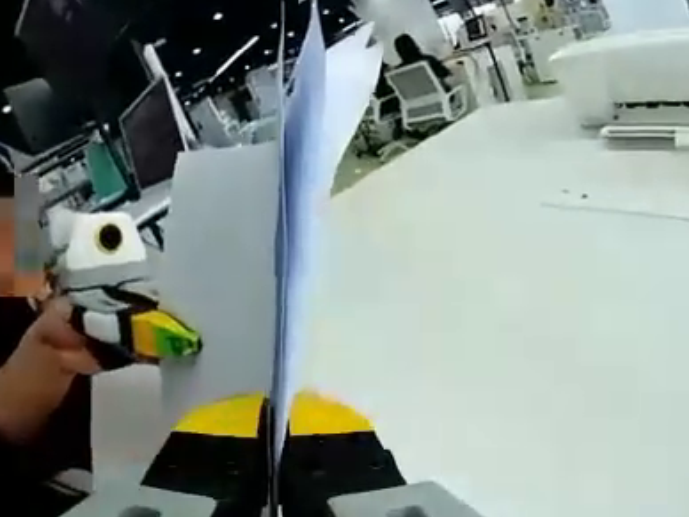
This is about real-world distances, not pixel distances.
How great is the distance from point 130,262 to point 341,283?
24.5 centimetres

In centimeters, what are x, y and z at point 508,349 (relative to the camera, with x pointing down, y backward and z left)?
(7.1, -26.5, -12.9)

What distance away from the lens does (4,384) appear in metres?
0.289

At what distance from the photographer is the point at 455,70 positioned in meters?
3.034

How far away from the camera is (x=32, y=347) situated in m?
0.279

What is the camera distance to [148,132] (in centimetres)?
76.8

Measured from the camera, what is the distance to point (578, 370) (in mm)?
217

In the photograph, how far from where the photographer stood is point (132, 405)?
34.7cm

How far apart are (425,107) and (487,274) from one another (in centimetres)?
291.6

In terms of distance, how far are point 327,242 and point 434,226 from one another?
0.170 meters

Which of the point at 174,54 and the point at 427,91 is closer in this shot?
the point at 427,91

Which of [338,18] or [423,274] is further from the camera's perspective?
[338,18]

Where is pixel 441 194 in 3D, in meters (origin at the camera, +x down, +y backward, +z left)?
(-0.097, -0.572, -0.155)

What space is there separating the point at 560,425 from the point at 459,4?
366.8cm

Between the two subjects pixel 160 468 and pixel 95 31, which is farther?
pixel 95 31

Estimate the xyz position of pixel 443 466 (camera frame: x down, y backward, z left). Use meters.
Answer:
(0.128, -0.201, -0.066)

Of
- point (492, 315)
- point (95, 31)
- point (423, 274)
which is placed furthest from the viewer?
point (95, 31)

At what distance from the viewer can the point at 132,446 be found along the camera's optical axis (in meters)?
0.285

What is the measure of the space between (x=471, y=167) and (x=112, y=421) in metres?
0.658

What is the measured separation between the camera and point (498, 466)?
0.607ft

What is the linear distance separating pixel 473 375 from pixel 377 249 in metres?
0.263

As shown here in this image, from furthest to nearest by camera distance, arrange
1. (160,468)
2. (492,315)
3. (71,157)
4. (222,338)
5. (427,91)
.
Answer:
(71,157) → (427,91) → (492,315) → (222,338) → (160,468)

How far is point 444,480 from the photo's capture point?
0.191m
